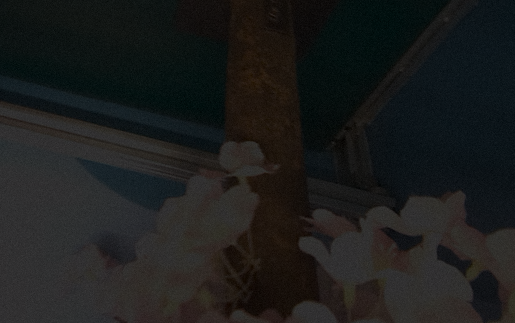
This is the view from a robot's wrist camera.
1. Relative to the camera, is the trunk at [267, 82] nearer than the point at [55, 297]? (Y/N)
Y.
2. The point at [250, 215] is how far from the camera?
Somewhere near 0.181 m.
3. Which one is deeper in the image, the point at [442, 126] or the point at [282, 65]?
The point at [442, 126] lies farther out.
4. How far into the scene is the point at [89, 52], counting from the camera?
Roughly 0.419 m from the viewpoint.
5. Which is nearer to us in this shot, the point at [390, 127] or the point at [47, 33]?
The point at [47, 33].
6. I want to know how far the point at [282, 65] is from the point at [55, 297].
0.321 m or so.
